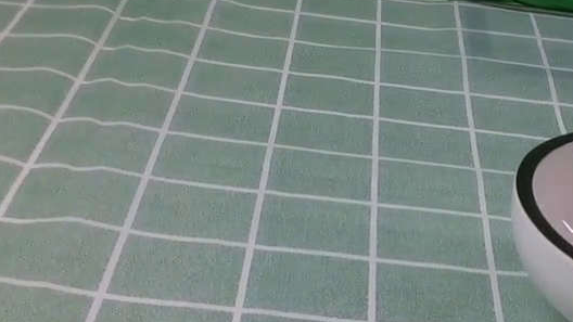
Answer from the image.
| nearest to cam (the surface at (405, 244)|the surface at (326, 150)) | surface at (405, 244) |
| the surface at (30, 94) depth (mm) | 468 |
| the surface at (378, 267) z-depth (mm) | 374 |
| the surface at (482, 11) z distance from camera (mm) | 613 |
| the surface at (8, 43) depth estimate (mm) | 510 |
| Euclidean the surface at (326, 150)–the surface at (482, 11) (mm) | 215 |
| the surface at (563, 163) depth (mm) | 356 |
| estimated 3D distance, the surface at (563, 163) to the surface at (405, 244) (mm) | 72 |
